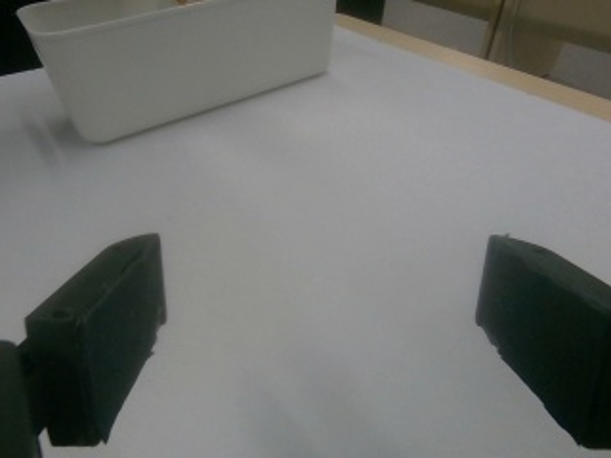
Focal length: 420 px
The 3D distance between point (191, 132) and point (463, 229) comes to 23.5 cm.
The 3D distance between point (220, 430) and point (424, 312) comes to 11.9 cm.
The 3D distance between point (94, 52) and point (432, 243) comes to 27.8 cm.
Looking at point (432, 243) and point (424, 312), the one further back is point (432, 243).
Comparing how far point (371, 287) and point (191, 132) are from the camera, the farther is point (191, 132).
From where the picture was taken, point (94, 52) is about 30.1 cm away.
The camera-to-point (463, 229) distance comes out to 27.2 cm.
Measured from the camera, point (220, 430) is 17.8 cm away.
